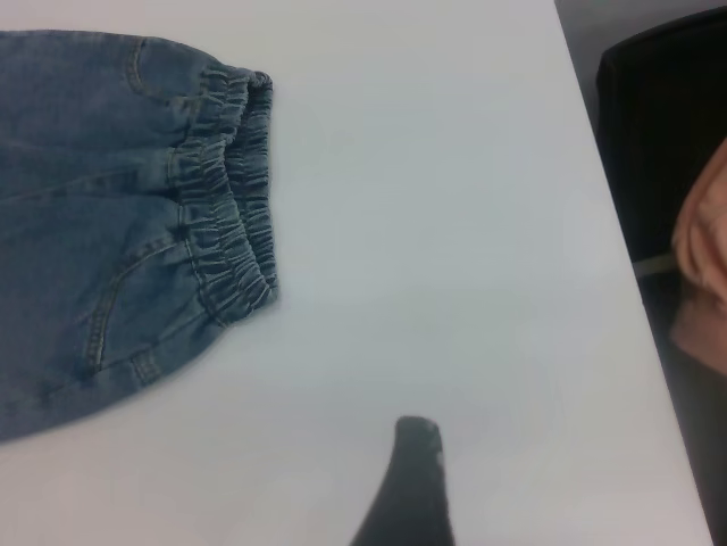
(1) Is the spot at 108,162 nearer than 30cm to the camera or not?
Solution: no
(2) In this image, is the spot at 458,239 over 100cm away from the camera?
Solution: no
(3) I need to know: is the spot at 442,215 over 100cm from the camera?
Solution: no
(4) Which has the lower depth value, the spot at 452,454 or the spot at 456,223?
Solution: The spot at 452,454 is nearer the lens.
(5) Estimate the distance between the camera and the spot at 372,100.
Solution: I'd say 56.2cm.
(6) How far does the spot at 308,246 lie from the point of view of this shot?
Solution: The depth is 48.8cm.
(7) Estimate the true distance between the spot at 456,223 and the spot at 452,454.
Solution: 16.8cm
